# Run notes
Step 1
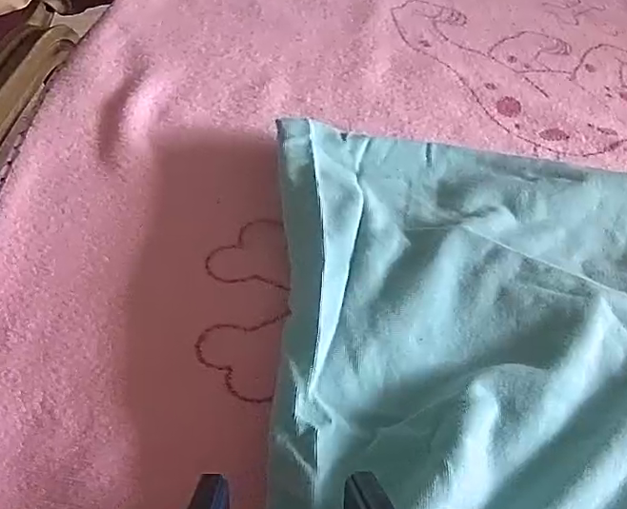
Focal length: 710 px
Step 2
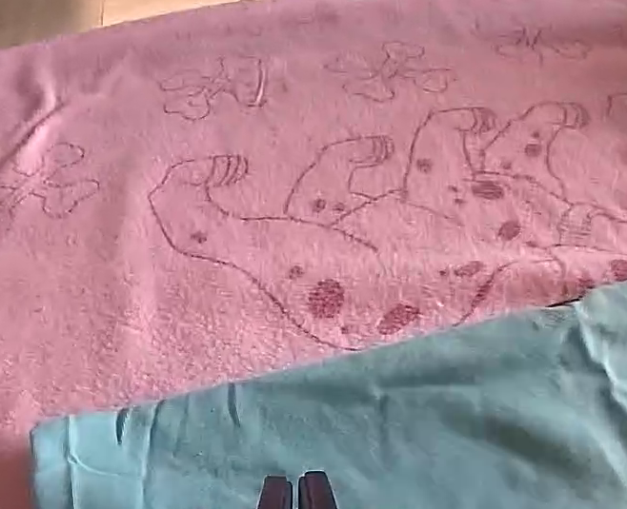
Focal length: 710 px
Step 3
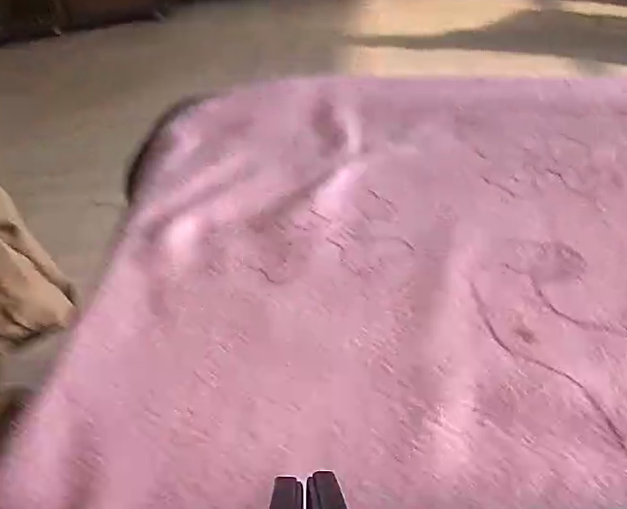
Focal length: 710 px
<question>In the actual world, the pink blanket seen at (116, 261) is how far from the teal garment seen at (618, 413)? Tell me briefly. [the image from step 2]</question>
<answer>About 20.3 centimetres.</answer>
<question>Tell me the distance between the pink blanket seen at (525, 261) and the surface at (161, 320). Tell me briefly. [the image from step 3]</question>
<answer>14.8 centimetres or so.</answer>
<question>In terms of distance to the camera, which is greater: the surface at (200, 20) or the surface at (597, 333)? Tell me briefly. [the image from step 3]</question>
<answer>The surface at (200, 20) is deeper.</answer>
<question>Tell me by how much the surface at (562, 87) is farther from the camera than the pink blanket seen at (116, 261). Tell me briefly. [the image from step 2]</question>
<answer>Around 9.1 centimetres deeper.</answer>
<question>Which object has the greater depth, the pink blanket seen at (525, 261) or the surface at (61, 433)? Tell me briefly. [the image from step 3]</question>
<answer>The pink blanket seen at (525, 261), I'd say.</answer>
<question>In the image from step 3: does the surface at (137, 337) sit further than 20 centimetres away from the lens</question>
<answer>yes</answer>
